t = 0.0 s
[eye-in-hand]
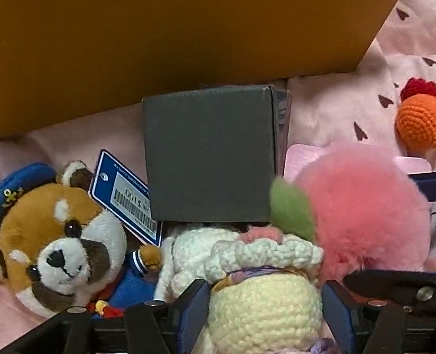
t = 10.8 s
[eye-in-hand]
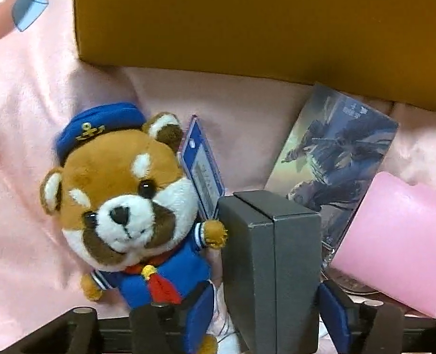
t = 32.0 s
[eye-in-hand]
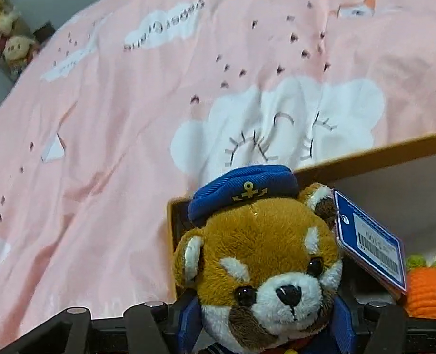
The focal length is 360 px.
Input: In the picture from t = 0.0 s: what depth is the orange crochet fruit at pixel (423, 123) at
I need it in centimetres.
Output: The orange crochet fruit at pixel (423, 123) sits about 21.2 centimeters away.
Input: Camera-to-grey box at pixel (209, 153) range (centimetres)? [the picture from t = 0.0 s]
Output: Close to 18.2 centimeters.
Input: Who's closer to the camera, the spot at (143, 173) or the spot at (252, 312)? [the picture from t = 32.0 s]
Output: That's the spot at (252, 312).
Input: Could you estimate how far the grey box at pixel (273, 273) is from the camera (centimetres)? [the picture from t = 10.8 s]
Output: Roughly 13.3 centimeters from the viewpoint.
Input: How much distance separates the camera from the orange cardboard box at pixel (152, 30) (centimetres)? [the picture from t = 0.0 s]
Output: About 17.8 centimeters from the camera.
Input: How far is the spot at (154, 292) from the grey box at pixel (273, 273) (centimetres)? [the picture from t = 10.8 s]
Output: Straight line: 5.9 centimeters.
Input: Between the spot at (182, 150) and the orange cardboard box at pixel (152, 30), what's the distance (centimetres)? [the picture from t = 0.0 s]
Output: ~6.8 centimeters
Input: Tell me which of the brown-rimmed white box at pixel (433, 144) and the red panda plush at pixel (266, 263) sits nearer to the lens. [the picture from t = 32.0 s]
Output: Should be the red panda plush.
